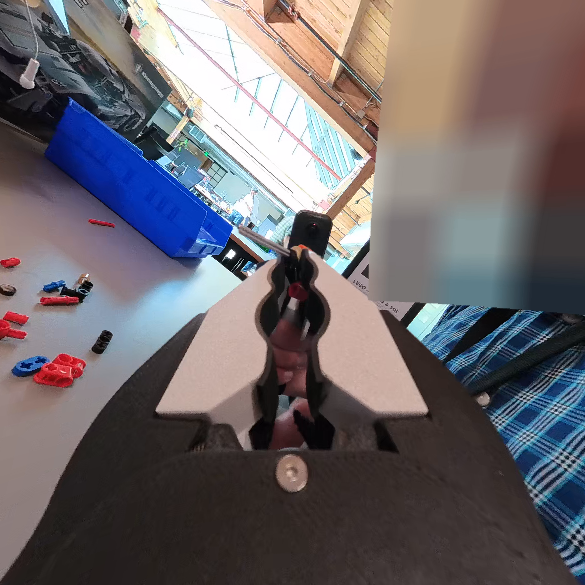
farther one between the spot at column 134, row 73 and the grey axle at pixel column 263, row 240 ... The spot at column 134, row 73
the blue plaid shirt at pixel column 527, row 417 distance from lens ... 6.2 in
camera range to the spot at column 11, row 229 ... 8.8 in
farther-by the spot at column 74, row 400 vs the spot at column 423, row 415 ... 3.2 in
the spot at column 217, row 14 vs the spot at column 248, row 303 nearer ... The spot at column 248, row 303
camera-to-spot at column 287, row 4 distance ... 115.1 in
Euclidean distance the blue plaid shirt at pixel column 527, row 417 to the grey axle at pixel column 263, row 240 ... 7.2 in
